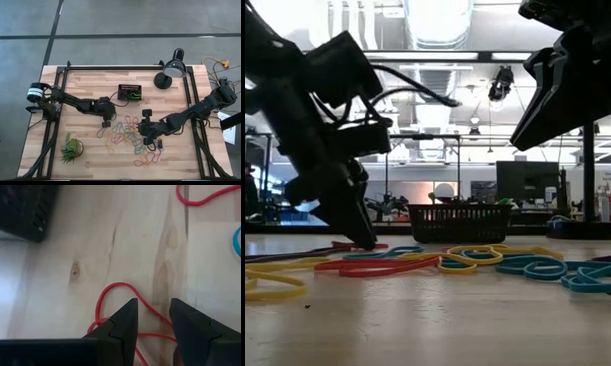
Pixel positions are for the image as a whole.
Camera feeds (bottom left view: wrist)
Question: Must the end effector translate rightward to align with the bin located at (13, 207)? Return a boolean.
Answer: False

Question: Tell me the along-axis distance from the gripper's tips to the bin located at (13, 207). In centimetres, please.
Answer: 2.3

